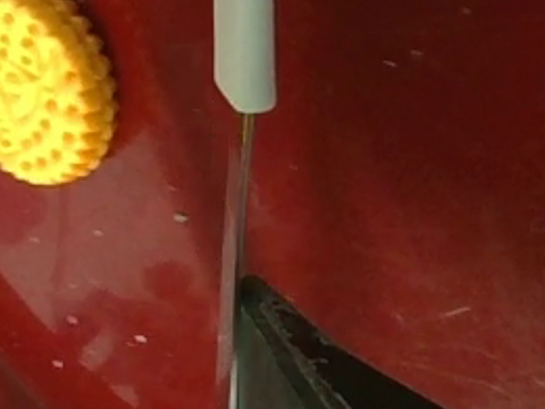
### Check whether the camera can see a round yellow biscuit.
yes

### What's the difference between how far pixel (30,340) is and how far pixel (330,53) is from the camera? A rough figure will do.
That's about 10cm.

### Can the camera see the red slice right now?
no

